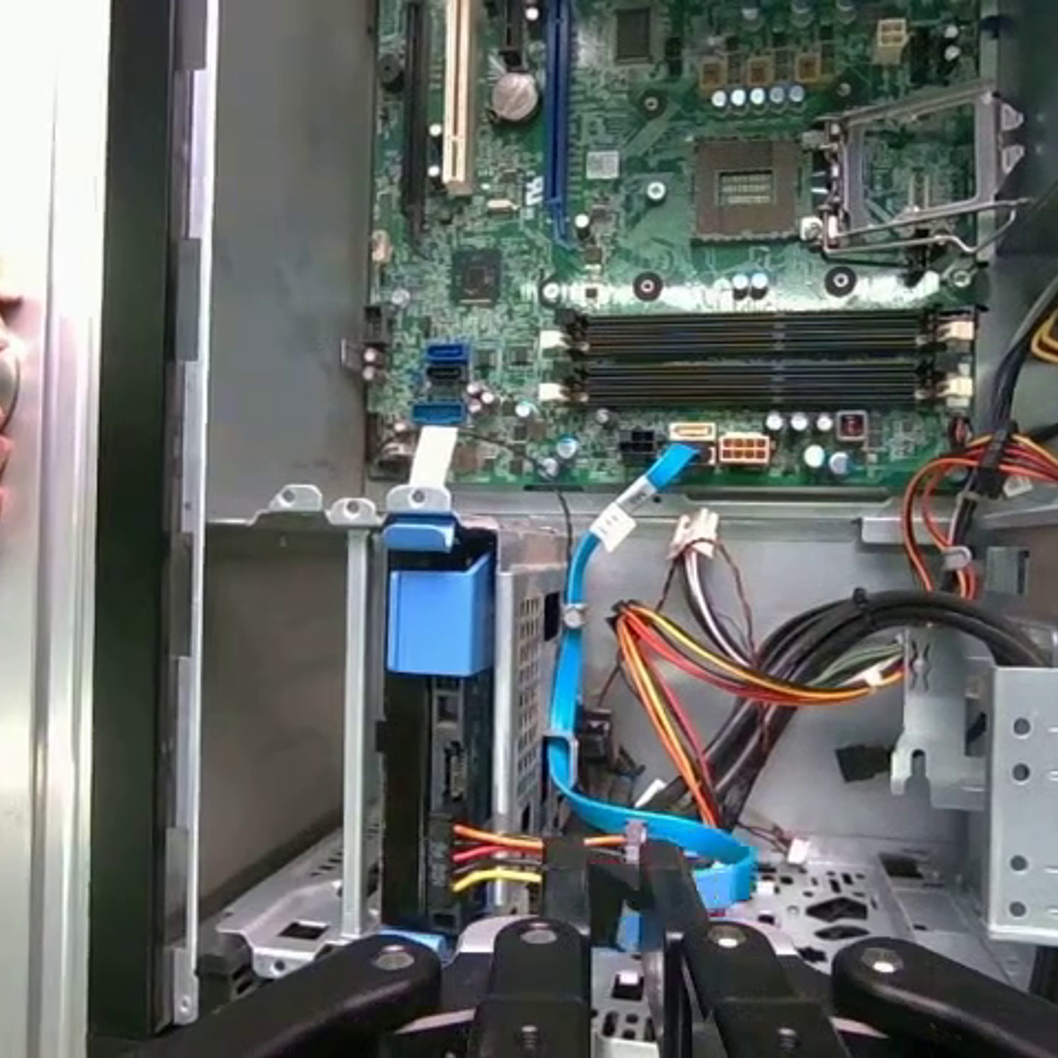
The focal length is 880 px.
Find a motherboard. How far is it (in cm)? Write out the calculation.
Location: (691, 221)
Edges: (371, 245), (984, 245)
Apparent size = 984 - 371 = 613 px
Physical size ≈ 24.3 cm
Distance = focal length · physical size / apparent size = 880 · 24.3 / 613 = 34.9 cm
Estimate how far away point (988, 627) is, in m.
0.253
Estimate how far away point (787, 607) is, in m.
0.350
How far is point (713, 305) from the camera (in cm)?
34.6
